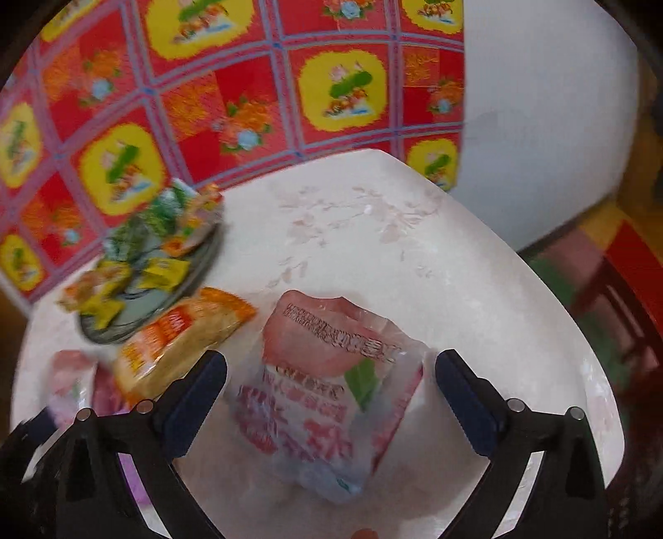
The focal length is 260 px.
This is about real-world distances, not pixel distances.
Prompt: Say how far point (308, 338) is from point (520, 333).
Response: Approximately 11.0 centimeters.

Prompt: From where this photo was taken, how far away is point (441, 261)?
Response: I'd estimate 14.9 centimeters.

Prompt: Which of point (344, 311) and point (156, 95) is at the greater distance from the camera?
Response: Looks like point (156, 95).

